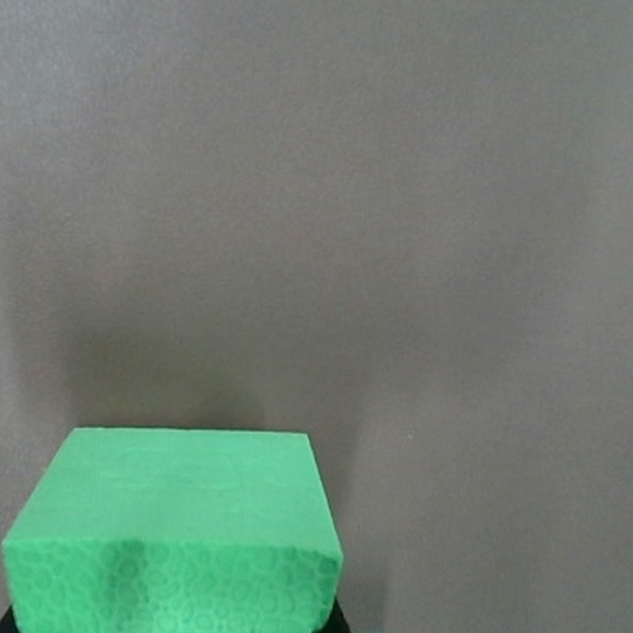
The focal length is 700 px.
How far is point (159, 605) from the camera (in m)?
0.120
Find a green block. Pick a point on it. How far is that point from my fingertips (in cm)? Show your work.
Where the fingertips would meet: pixel (179, 594), depth ~ 16.4 cm
Green block: pixel (175, 554), depth ~ 11.9 cm
Forward = object depth - fingertip depth = 11.9 - 16.4 = -4.5 cm
Right of the fingertips ~ 0.2 cm
Down from the fingertips ~ -2.3 cm
Total distance = sqrt(forward**2 + right**2 + down**2) = sqrt((-4.5)**2 + 0.2**2 + (-2.3)**2) = 5.1 cm
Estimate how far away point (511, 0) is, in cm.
16.4
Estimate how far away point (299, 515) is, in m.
0.131
